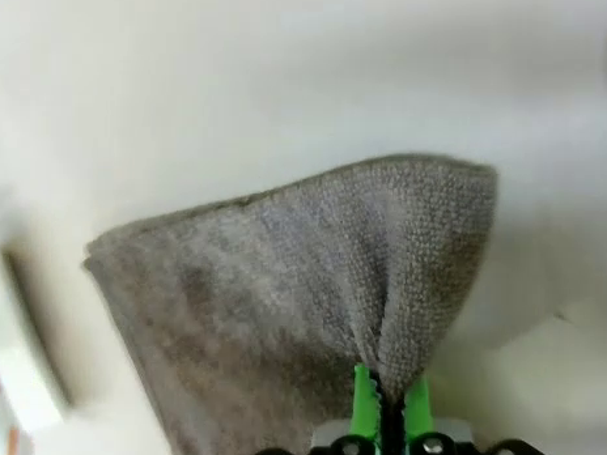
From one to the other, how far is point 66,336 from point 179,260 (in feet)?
0.36

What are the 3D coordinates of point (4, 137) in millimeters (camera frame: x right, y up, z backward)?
(-160, 50, -219)

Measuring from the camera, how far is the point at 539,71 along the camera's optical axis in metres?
0.12

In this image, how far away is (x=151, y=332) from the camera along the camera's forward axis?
200 mm

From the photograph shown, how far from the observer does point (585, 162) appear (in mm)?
117

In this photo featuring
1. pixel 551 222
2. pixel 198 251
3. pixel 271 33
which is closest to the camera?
pixel 551 222

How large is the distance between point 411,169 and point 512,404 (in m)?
0.08

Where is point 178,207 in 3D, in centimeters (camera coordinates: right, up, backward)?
(-4.8, 0.8, -17.8)

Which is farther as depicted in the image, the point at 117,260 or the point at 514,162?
the point at 117,260

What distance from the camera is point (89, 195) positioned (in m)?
0.20

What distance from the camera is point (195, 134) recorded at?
0.17 metres

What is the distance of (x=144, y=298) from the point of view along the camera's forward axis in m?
0.20

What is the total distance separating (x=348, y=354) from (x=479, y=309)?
0.146 ft

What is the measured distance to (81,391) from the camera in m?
0.24

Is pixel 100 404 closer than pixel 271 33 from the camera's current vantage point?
No

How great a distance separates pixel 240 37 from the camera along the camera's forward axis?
0.15 metres

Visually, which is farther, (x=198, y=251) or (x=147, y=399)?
(x=147, y=399)

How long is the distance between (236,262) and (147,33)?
94 mm

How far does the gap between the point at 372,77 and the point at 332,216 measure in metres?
0.04

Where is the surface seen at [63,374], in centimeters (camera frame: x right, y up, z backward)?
(-14.1, -8.5, -24.6)

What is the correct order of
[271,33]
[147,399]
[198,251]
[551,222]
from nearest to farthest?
[551,222] < [271,33] < [198,251] < [147,399]

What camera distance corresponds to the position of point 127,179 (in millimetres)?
187

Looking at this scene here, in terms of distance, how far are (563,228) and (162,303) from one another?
6.01 inches
